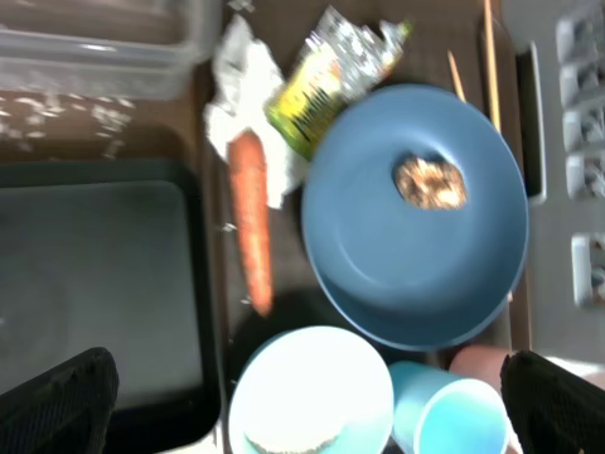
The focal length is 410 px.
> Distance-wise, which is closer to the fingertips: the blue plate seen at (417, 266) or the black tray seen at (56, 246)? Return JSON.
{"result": "black tray"}
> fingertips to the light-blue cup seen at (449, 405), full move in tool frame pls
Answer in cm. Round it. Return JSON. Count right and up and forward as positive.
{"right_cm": 11, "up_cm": -19, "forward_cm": 15}
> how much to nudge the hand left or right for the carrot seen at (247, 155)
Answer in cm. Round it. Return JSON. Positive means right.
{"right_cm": -5}
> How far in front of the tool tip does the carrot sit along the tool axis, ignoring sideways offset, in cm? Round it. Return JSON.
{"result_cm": 21}
